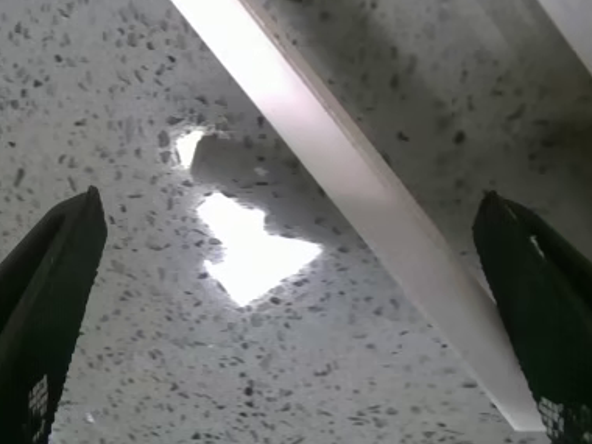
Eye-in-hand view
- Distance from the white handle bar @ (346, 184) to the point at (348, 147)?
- ~0.8 cm
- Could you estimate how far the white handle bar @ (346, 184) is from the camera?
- ~10.7 cm
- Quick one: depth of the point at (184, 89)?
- ~14.5 cm
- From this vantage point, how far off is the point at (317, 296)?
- ~15.8 cm
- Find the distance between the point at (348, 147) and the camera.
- ~10.4 cm
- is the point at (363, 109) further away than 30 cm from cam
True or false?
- False
